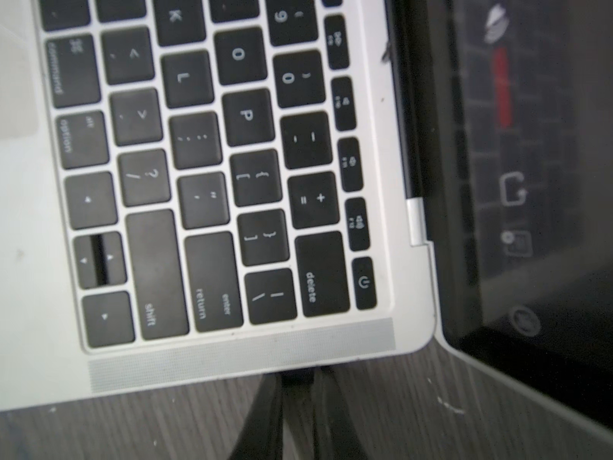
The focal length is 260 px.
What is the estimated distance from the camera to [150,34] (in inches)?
3.22

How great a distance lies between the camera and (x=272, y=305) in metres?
0.087

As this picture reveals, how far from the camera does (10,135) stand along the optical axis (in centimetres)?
8.2

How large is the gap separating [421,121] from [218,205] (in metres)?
0.071

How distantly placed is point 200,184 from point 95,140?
0.036 metres

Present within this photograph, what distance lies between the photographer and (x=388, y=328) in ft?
0.290

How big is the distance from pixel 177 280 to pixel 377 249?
0.222ft

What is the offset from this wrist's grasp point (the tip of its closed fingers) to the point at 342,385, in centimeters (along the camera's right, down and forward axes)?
(1.4, 0.2, 0.0)

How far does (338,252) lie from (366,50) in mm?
62

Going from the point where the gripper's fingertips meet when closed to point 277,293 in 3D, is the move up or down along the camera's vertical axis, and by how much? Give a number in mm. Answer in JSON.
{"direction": "up", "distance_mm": 31}

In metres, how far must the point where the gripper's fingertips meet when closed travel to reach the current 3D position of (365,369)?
0.023

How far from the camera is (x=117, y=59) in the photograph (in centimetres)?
8.2

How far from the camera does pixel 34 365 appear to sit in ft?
0.280

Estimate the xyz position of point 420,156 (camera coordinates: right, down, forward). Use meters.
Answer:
(0.038, -0.023, 0.086)

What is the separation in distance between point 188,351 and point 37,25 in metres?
0.110

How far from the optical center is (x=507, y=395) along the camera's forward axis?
9.9 centimetres

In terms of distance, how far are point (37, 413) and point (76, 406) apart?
1.4 centimetres

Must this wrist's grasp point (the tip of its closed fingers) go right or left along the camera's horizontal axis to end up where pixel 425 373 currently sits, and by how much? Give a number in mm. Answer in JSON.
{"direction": "right", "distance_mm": 46}

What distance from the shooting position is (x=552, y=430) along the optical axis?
100mm

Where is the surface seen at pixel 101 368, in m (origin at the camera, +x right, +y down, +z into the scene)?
(-0.069, 0.044, 0.085)

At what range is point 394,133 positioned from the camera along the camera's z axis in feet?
0.280

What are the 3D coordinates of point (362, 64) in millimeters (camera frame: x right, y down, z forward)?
(18, -50, 84)
